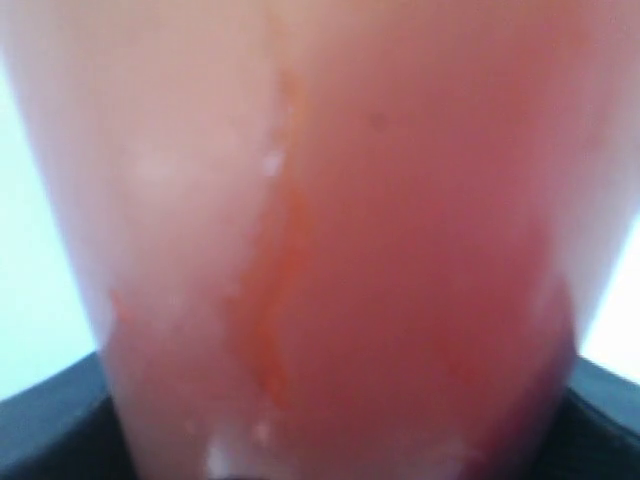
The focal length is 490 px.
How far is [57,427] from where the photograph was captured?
0.068 m

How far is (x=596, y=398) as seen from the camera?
75mm

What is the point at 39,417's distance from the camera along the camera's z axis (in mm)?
70
